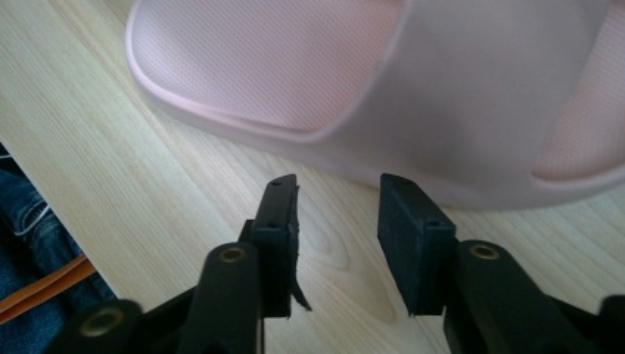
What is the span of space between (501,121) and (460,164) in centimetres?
2.3

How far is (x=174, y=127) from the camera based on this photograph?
190 millimetres

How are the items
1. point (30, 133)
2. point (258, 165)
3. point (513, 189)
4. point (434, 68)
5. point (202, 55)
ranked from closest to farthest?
point (434, 68) < point (513, 189) < point (202, 55) < point (258, 165) < point (30, 133)

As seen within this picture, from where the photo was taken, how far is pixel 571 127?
0.435 feet

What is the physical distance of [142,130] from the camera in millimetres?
192

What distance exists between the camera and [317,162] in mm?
162

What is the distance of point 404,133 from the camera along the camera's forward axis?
0.118 metres

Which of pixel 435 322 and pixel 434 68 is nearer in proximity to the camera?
pixel 434 68

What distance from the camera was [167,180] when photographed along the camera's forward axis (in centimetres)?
18.9

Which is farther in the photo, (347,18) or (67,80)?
(67,80)

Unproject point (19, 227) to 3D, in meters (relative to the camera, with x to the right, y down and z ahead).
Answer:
(-0.197, 0.035, 0.215)

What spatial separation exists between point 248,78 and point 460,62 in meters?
0.096

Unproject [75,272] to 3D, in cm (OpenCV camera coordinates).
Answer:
(-15.9, 6.4, 21.4)

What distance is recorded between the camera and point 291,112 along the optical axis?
0.499ft

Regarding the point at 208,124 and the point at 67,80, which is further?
the point at 67,80

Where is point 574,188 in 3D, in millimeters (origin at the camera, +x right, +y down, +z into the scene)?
(107, 5, 130)

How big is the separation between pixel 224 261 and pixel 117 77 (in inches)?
7.13

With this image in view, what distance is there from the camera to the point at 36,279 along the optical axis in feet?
0.705

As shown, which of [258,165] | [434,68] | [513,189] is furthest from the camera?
[258,165]

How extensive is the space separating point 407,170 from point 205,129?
0.348 ft

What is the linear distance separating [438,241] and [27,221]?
10.34 inches

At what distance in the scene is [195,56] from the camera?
0.157 meters

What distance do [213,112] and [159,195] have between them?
6.7 centimetres
